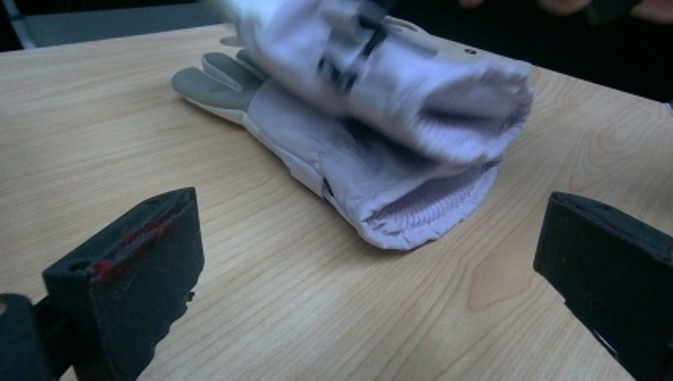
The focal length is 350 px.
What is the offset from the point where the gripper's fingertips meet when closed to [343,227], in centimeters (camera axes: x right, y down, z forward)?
(-0.6, 1.2, 6.8)

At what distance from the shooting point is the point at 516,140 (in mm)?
268

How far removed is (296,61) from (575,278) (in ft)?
0.498

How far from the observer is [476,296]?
153 mm

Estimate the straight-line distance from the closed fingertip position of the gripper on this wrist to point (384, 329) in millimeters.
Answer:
55

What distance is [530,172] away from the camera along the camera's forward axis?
0.770 feet

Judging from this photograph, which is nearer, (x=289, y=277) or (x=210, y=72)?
(x=289, y=277)

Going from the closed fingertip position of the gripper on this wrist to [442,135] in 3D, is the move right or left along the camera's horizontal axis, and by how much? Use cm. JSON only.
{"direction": "right", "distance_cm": 3.9}

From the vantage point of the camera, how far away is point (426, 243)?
0.579 ft

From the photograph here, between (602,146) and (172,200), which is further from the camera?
(602,146)

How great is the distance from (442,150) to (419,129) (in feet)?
0.057

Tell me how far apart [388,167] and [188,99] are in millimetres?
184

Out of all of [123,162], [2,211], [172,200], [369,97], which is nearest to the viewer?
[172,200]

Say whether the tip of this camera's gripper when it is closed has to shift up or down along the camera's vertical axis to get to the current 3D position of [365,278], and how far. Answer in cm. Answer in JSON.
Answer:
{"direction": "down", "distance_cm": 3.2}

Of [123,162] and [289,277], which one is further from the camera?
[123,162]

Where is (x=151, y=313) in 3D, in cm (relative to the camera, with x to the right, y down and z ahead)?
(-3.6, 2.4, 6.7)

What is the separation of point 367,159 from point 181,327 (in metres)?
0.111

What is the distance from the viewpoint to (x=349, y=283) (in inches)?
6.07

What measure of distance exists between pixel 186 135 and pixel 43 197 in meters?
0.090

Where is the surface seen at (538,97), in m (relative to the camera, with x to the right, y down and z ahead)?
(0.201, -0.093, 0.340)

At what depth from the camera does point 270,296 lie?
14.6cm

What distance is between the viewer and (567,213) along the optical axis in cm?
7.9

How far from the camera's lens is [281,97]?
0.714 feet

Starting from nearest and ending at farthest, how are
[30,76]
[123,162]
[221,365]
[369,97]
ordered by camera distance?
[221,365]
[369,97]
[123,162]
[30,76]

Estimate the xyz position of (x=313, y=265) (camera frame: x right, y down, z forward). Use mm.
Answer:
(-11, 35, 160)

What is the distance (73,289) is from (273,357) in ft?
0.290

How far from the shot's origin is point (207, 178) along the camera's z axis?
0.207m
